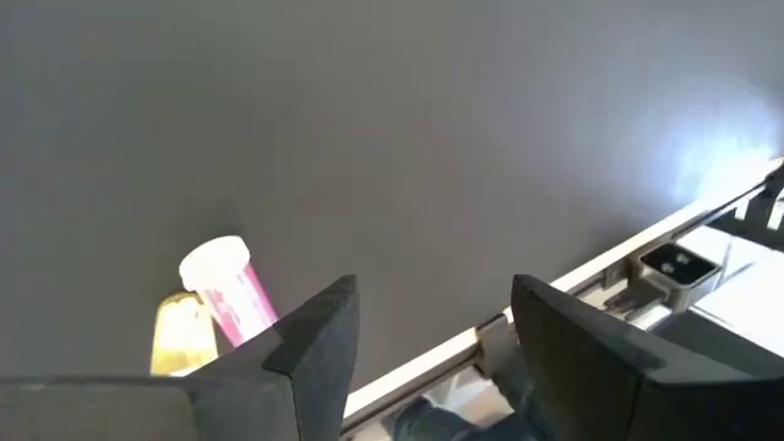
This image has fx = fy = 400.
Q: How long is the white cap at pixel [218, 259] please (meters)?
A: Around 0.027 meters, longest side.
